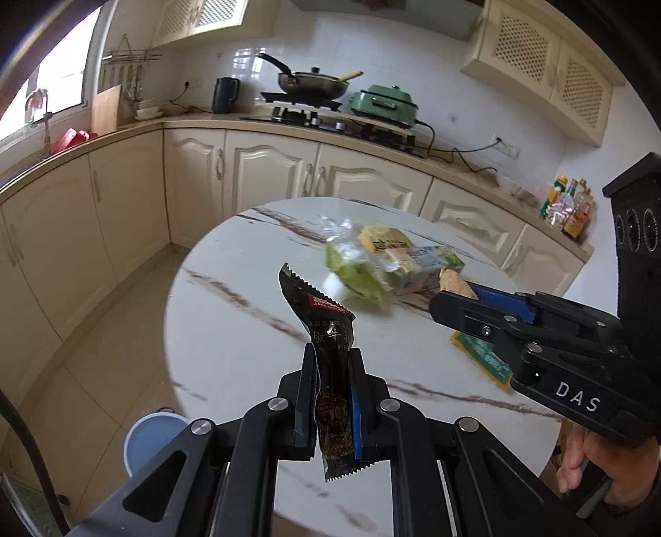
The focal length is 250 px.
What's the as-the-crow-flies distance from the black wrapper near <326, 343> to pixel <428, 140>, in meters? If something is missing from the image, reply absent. 1.393 metres
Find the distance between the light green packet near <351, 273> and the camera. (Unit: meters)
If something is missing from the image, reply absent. 0.284 metres
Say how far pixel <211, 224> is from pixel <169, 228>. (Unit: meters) 0.332 metres
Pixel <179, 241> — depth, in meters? 1.268 metres
